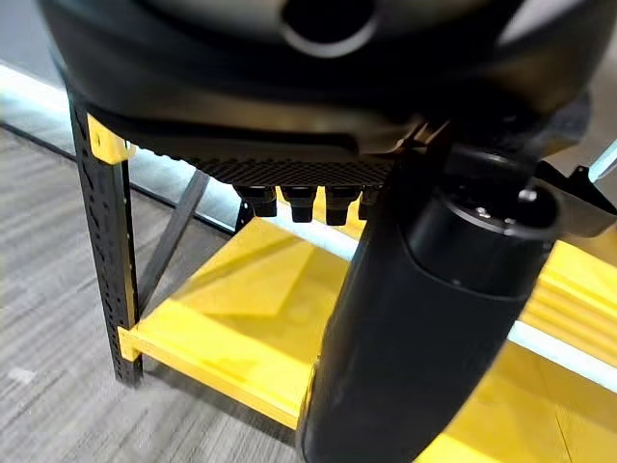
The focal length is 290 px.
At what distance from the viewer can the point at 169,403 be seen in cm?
56.7

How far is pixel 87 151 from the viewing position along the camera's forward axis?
32.9 centimetres

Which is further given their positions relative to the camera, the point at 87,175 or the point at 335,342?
the point at 87,175

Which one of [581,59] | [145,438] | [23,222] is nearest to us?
[581,59]

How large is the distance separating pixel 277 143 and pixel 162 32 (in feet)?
0.084

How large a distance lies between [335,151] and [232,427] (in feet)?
2.153

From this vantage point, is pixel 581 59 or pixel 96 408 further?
pixel 96 408

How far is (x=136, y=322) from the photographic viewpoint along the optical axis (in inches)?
19.39

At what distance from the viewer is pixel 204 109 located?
0.176 ft

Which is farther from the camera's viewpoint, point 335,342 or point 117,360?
point 117,360

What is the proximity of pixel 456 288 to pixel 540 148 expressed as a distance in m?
0.035

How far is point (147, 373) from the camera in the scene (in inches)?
23.30

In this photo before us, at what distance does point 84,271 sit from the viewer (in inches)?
28.00

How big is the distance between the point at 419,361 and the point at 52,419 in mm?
697

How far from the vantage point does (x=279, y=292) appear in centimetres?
59.9

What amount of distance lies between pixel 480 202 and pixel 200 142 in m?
0.061

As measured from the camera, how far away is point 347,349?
8.8 cm

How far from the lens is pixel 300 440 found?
0.110 meters

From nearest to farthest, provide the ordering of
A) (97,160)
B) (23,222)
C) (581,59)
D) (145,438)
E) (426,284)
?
(581,59), (426,284), (97,160), (145,438), (23,222)

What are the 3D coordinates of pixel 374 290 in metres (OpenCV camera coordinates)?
(0.014, 0.012, 0.079)

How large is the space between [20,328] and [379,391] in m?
0.798

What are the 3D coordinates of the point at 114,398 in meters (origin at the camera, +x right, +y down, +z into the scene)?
(-0.388, 0.285, 0.546)

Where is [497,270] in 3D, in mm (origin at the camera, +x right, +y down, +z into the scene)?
(39, 6, 65)
